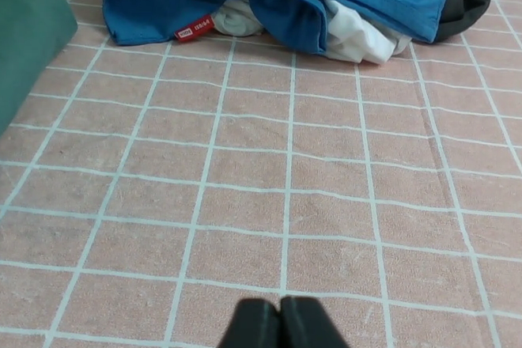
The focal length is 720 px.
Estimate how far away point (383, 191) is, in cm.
41.4
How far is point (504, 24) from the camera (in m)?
0.651
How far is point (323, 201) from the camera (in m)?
0.399
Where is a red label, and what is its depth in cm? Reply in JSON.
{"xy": [199, 27], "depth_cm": 55.4}
